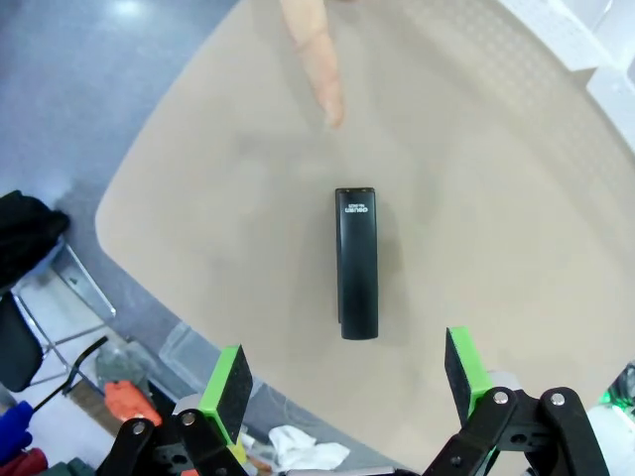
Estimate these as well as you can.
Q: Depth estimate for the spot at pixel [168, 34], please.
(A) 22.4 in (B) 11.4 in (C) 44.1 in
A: C
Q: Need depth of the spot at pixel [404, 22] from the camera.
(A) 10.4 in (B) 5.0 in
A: A
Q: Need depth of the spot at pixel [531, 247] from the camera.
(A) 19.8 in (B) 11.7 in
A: B
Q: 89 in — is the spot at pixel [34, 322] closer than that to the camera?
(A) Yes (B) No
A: A
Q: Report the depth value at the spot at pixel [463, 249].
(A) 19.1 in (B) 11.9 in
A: B
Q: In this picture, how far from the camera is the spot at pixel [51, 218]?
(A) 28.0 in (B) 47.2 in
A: B
